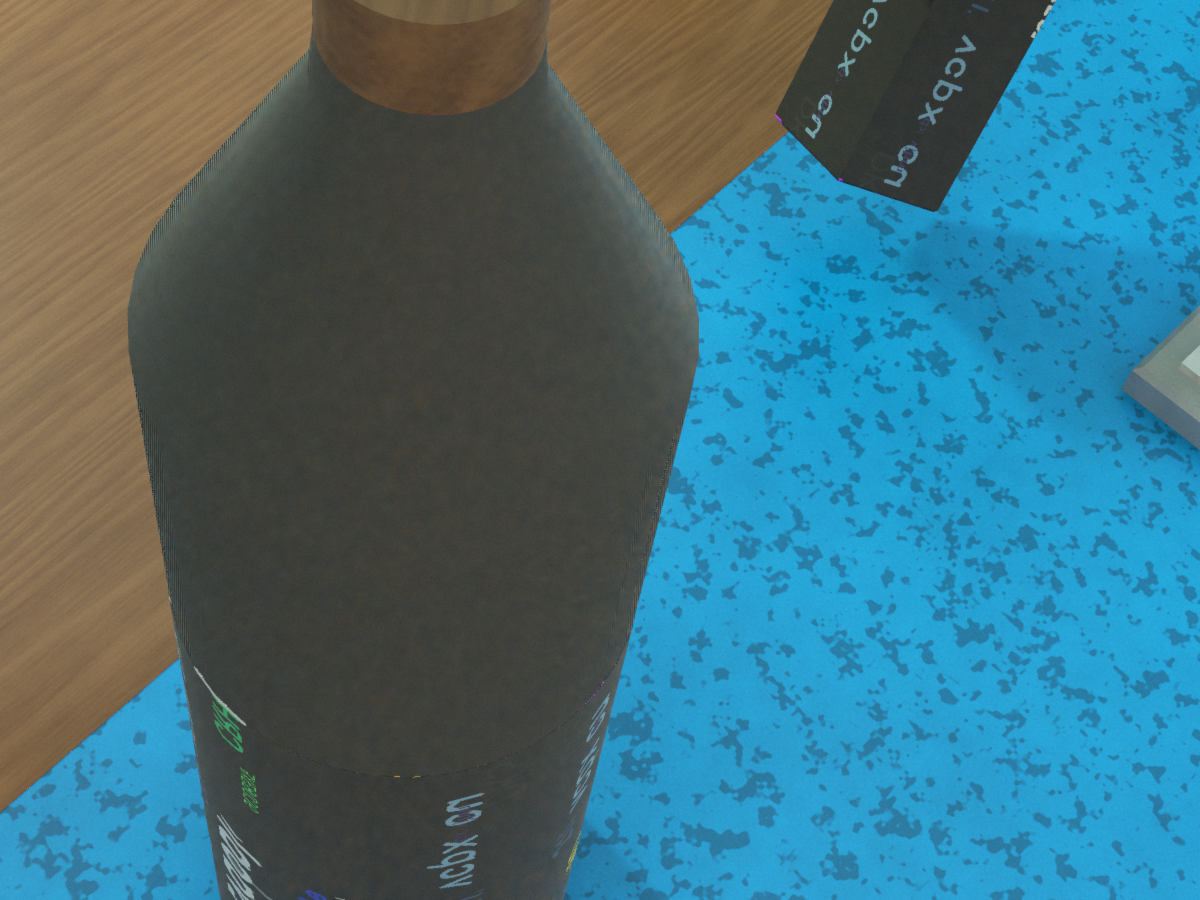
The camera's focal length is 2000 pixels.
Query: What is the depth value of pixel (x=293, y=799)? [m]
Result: 0.371
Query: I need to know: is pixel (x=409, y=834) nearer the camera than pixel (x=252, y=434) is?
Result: no
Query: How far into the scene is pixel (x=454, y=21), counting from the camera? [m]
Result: 0.237
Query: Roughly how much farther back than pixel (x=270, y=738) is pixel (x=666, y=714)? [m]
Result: 0.182
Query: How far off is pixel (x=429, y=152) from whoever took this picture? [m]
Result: 0.254
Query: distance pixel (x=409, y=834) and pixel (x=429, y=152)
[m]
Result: 0.163
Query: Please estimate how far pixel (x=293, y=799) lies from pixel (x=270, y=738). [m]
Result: 0.023
